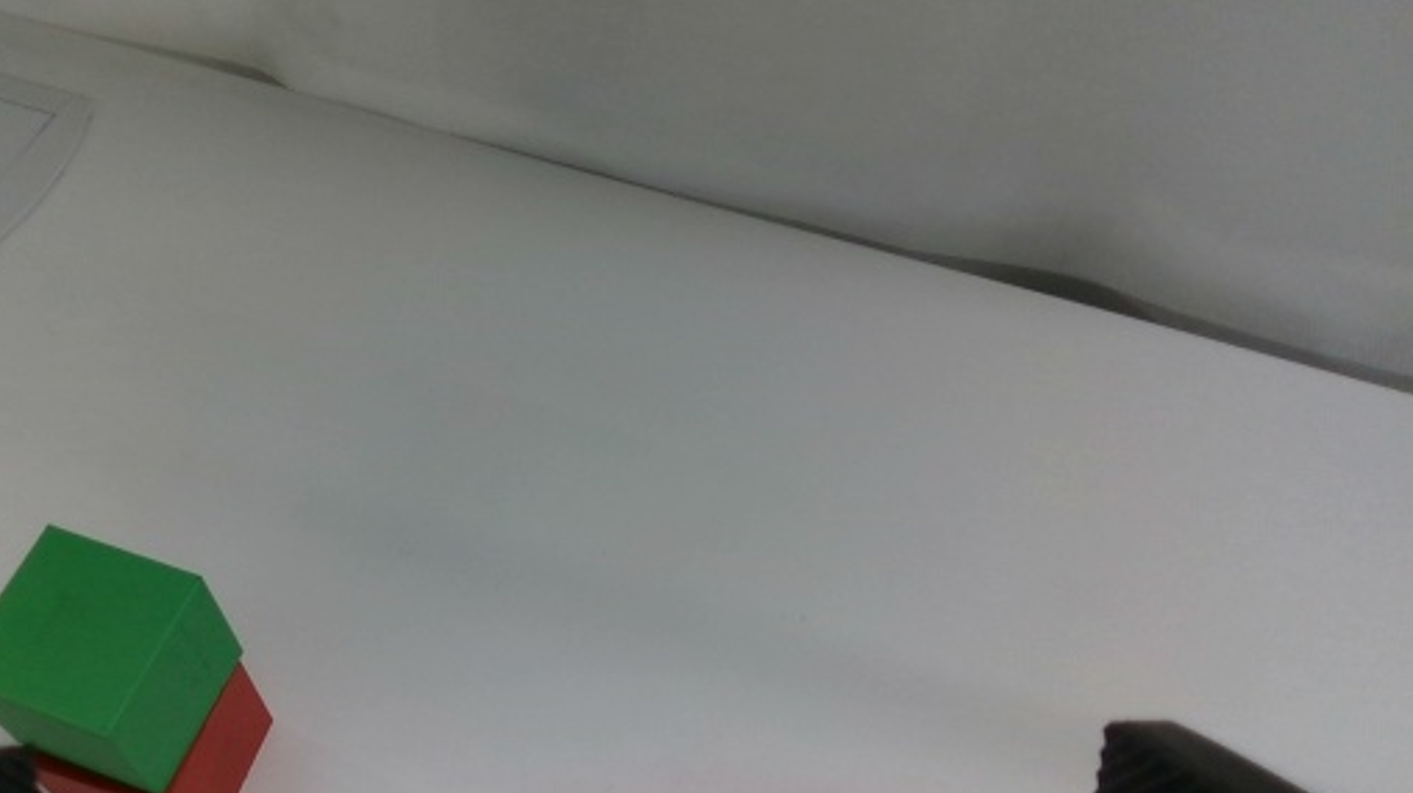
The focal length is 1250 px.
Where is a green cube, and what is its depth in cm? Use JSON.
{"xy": [98, 660], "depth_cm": 33.2}
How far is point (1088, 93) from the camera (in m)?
0.467
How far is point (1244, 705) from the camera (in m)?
0.427
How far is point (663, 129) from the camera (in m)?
0.549
